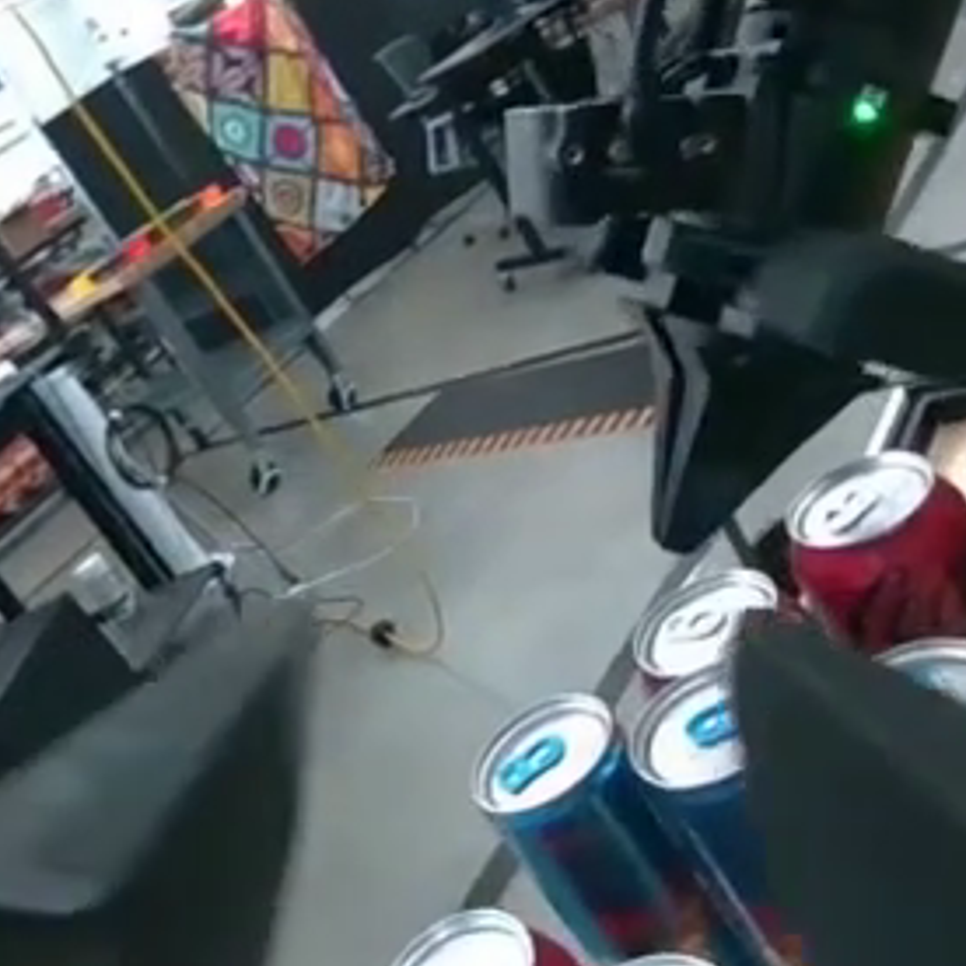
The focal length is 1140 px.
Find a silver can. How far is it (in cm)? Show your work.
Position in the image: (684, 631)
Edge pixels: (634, 658), (775, 587)
Span in pixels = sqrt((775 - 634)**2 + (658 - 587)**2) = 158 px
True span ~ 5.5 cm
Depth = focal length * true span / span in pixels = 1140 * 5.5 / 158 = 39.7 cm
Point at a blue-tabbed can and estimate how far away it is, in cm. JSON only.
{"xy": [561, 799], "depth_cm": 34.3}
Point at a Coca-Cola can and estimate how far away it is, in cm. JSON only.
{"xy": [880, 516], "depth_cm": 39.2}
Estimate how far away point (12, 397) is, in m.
3.229
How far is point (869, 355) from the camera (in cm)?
25.0
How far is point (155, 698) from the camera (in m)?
0.083
